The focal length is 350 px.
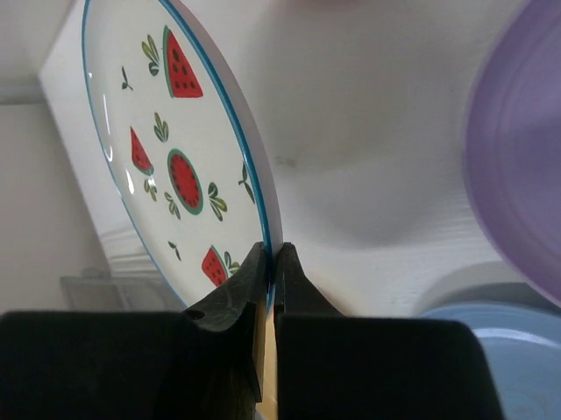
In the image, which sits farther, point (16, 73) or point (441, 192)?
point (16, 73)

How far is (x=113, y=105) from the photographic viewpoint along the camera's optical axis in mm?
227

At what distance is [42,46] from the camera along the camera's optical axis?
22.33 inches

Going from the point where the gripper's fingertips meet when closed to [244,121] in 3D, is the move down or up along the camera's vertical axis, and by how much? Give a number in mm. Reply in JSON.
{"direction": "up", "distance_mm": 51}

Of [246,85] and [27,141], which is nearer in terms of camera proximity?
[246,85]

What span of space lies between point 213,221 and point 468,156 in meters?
0.15

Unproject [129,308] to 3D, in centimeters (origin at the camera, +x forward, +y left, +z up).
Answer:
(69.9, 32.5, -20.7)

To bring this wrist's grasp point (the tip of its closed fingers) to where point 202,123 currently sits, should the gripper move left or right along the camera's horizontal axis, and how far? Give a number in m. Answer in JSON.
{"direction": "left", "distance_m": 0.036}

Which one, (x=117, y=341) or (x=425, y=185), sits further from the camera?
(x=425, y=185)

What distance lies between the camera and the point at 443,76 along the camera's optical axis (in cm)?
21.1

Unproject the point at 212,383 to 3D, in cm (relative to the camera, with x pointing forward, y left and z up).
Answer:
(4.9, 1.1, -2.5)

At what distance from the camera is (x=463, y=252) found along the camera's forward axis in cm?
23.3

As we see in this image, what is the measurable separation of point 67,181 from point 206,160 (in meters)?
0.69

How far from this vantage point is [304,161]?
0.30 metres

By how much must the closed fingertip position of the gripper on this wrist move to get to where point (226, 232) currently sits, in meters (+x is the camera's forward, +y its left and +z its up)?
(0.041, 0.028, 0.005)

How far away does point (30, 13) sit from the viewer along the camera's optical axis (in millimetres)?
481

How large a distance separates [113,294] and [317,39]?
68.3cm

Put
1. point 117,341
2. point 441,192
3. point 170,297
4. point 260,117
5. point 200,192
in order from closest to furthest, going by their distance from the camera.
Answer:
point 117,341, point 200,192, point 441,192, point 260,117, point 170,297

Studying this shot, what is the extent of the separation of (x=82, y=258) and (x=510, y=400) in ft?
2.50

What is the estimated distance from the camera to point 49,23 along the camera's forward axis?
1.686 ft

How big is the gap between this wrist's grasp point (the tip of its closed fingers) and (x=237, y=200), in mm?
37

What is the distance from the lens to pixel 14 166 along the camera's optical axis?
66.2 centimetres

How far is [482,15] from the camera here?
0.621 ft

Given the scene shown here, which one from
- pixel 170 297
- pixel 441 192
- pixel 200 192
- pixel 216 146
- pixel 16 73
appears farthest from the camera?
pixel 16 73

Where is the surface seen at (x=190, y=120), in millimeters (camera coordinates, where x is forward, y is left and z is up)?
(175, 50, 45)

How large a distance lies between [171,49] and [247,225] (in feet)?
0.30

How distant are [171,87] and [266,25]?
149mm
